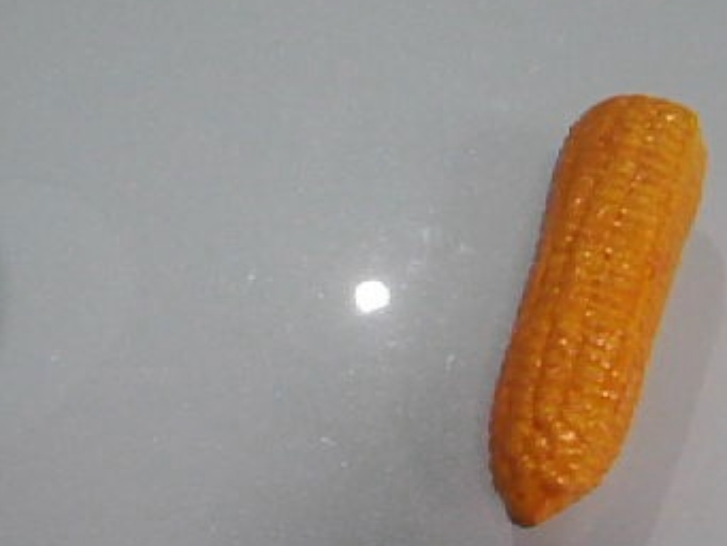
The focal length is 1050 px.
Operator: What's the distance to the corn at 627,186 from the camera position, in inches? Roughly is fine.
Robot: 12 inches.
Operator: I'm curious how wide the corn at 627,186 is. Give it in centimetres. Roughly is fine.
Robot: 4 centimetres.
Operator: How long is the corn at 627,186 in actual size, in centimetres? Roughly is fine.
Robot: 13 centimetres.
